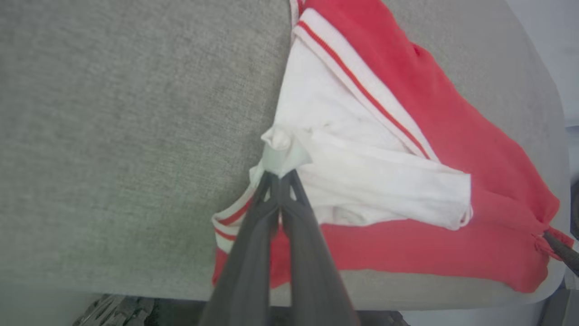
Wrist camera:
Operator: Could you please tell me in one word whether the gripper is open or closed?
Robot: Closed
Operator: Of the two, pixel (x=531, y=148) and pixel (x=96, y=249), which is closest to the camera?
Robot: pixel (x=96, y=249)
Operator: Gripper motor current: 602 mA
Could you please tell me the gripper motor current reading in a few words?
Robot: It is 602 mA.
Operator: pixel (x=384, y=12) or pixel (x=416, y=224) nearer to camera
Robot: pixel (x=384, y=12)
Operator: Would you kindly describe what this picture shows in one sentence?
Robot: A robot gripper is at a red and white piece of fabric that lies on a grey surface.
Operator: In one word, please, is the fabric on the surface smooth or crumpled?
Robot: Crumpled
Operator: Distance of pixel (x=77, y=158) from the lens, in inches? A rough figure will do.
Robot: 4in
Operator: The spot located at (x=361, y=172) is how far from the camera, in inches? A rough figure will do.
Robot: 5in
